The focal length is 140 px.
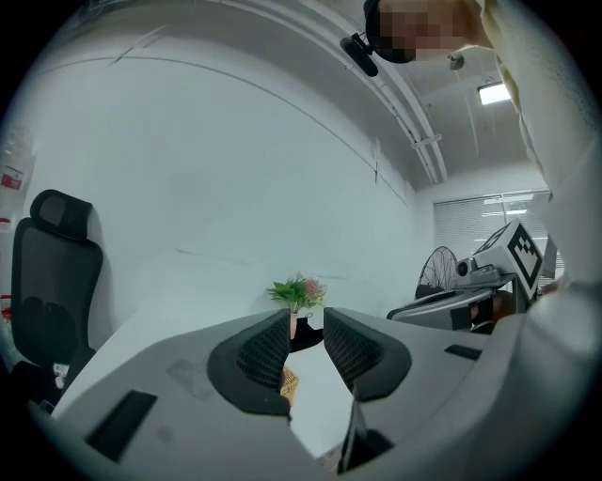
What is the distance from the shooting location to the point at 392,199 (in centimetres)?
144.4

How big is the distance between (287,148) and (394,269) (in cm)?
155.3

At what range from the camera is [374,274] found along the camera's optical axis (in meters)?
1.171

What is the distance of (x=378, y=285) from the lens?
120.9 centimetres

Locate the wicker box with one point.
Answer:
[290, 381]

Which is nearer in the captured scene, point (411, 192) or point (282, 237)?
point (282, 237)

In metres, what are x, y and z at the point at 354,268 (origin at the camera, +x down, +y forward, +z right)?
(0.213, 1.011, 0.379)

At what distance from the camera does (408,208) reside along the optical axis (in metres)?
1.747

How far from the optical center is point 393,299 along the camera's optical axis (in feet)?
4.641

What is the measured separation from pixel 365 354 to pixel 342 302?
99.2 centimetres

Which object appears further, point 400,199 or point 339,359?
point 400,199

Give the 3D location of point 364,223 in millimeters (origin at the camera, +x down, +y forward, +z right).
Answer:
(-135, 1100, 499)

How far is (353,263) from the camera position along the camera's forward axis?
1006mm

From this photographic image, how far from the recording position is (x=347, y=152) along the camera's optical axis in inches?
40.89

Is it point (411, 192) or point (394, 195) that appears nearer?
point (394, 195)

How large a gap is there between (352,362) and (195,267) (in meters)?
0.640

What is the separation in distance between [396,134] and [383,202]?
59.52 inches

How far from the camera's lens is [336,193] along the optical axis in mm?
936
